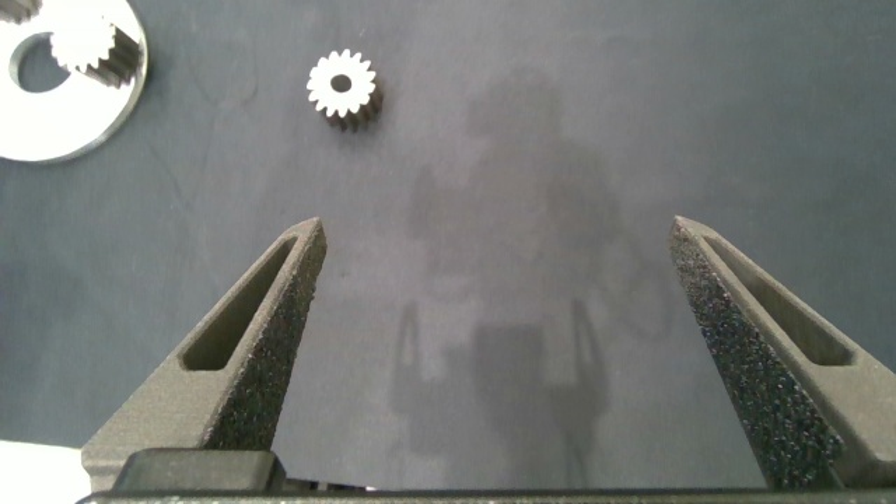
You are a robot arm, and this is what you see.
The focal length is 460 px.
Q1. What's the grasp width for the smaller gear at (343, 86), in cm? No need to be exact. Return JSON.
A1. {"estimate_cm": 4}

